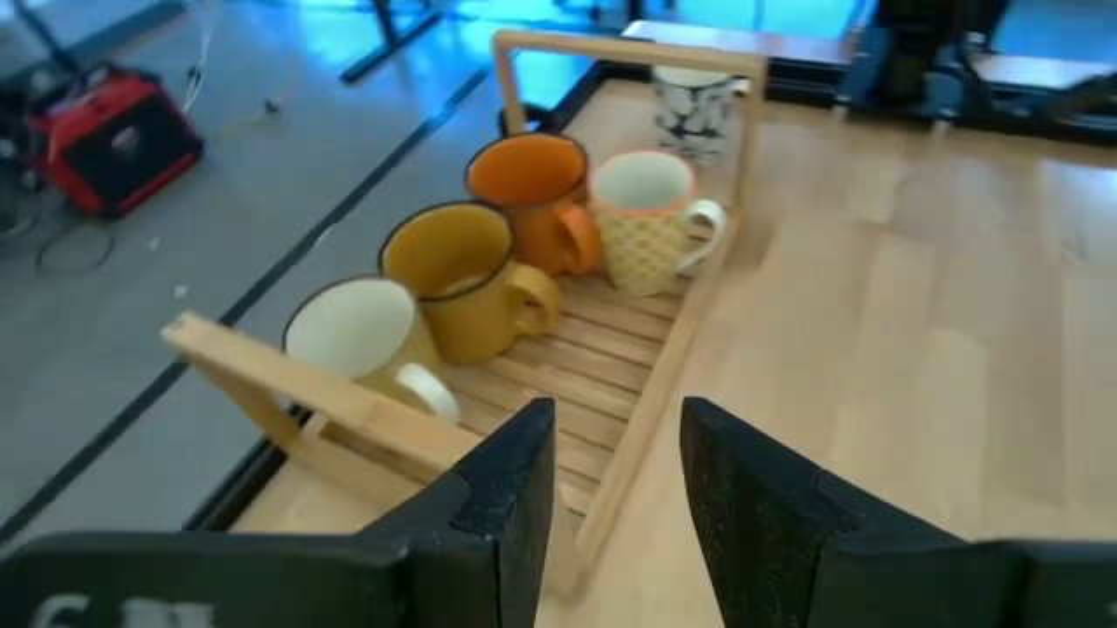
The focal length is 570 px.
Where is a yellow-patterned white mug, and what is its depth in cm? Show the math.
Position in the image: (646, 206)
Opposite edges: (604, 165), (687, 270)
Span in the image = sqrt((687 - 604)^2 + (270 - 165)^2) = 134 px
True span ≈ 11.9 cm
Depth = focal length * true span / span in the image = 570 * 11.9 / 134 = 50.6 cm
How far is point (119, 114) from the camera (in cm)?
218.8
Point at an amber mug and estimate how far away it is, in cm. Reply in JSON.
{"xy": [491, 299], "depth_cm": 44.0}
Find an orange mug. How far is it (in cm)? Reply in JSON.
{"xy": [526, 173], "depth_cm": 54.6}
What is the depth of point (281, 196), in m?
2.294
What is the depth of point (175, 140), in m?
2.405
